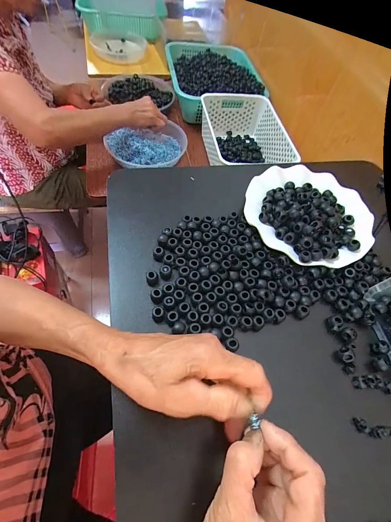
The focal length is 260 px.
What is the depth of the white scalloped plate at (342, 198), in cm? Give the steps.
Edges: (244, 216), (373, 216)
Actual span ≈ 18.1 cm
Span in pixels = 373 - 244 = 129 px
Depth = focal length · actual span / span in pixels = 260 · 18.1 / 129 = 36.5 cm
